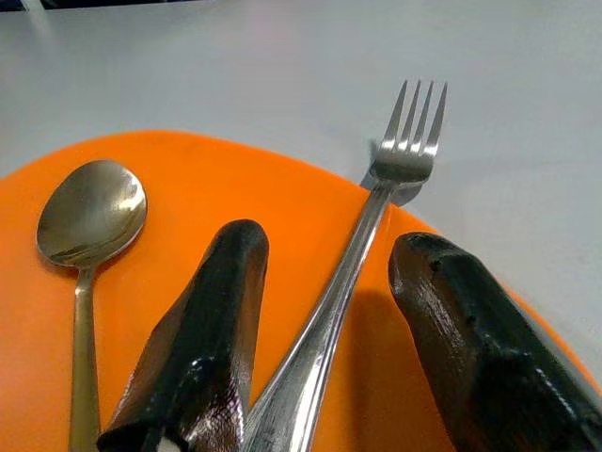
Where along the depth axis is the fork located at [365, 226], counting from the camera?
Approximately 0.132 m
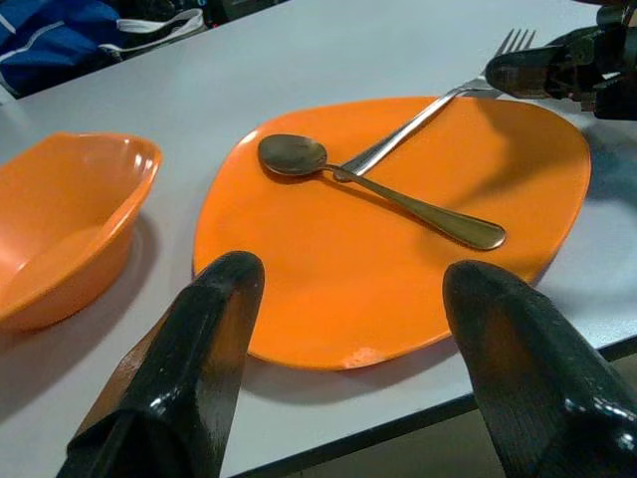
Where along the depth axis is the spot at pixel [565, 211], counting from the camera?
Approximately 0.194 m
